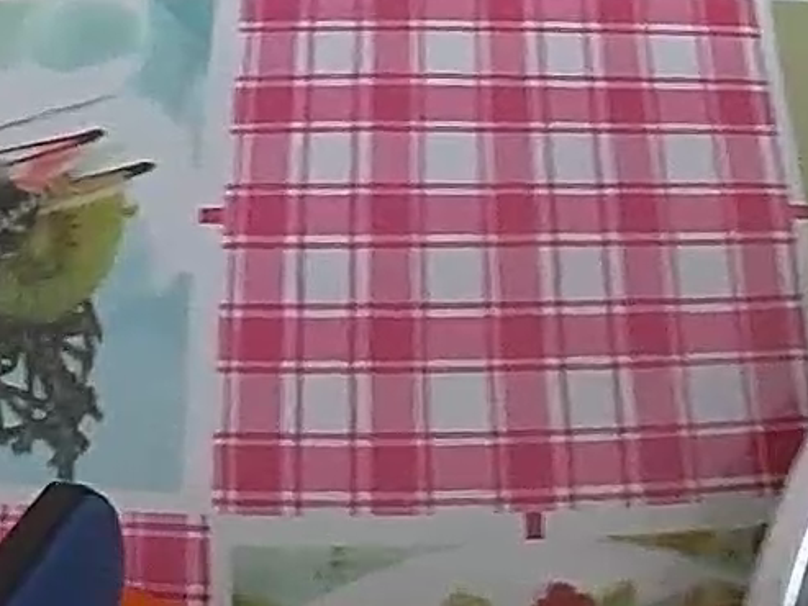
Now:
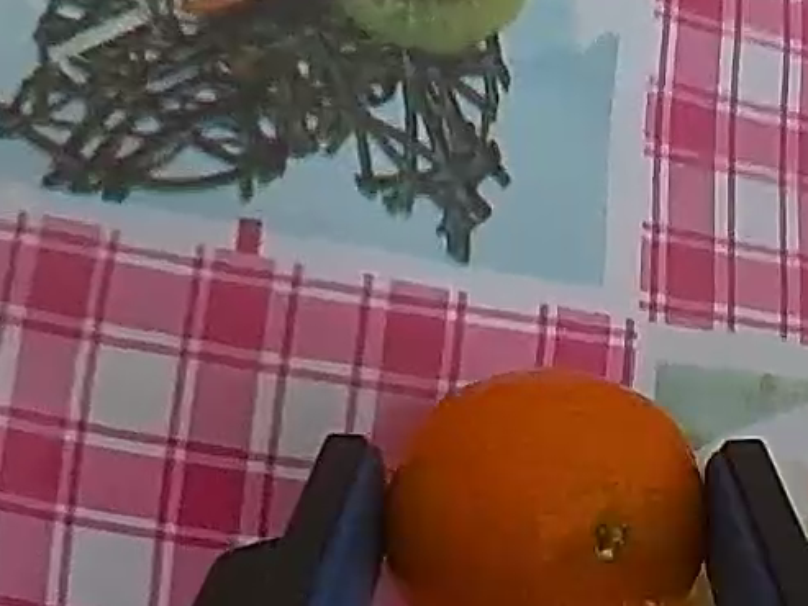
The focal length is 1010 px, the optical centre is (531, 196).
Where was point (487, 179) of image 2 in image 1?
[86, 417]
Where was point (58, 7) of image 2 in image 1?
out of view
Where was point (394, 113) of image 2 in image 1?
[18, 377]
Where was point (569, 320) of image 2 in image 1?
[154, 521]
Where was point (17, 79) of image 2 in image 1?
out of view
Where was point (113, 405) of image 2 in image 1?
out of view
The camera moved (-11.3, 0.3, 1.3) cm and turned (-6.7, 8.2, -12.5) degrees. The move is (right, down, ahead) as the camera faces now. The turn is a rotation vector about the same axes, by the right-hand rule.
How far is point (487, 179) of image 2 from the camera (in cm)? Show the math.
In image 1: (86, 417)
Lens distortion: too large to triangulate
Depth ≈ 15.9 cm
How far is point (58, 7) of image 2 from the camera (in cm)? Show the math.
In image 1: out of view, so can't triangulate
Depth ≈ 14.3 cm
